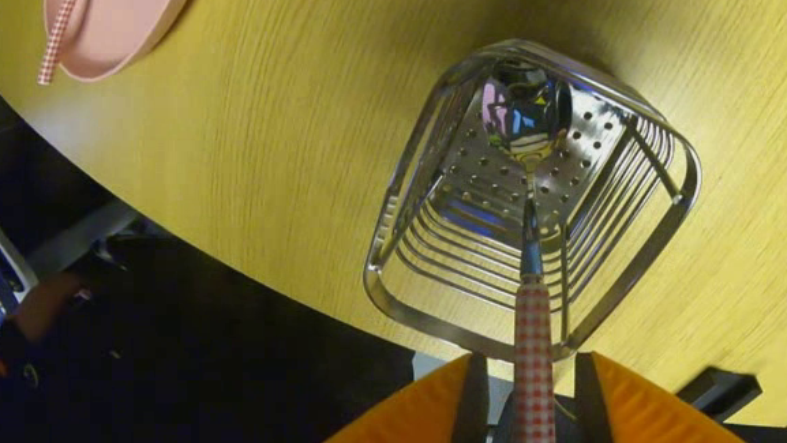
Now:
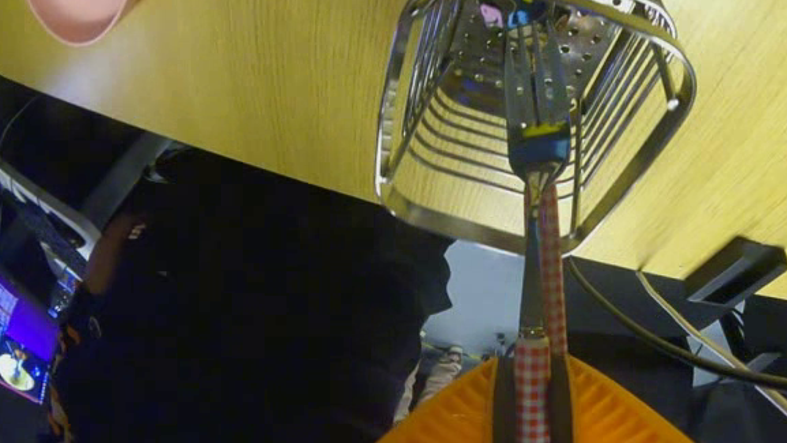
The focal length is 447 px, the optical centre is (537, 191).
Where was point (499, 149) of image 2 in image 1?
[473, 273]
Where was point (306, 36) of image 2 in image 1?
[299, 129]
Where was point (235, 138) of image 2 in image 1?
[202, 224]
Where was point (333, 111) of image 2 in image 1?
[309, 213]
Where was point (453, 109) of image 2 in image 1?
[440, 223]
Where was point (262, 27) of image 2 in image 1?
[257, 113]
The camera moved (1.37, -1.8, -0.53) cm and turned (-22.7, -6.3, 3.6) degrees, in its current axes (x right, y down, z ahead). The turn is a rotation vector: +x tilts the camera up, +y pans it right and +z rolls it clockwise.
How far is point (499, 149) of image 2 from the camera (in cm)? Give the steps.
Same point in image 1: (473, 273)
Lens distortion: too large to triangulate
Depth ~ 26.4 cm
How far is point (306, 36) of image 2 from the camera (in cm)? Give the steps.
Same point in image 1: (299, 129)
Lens distortion: too large to triangulate
Depth ~ 20.5 cm
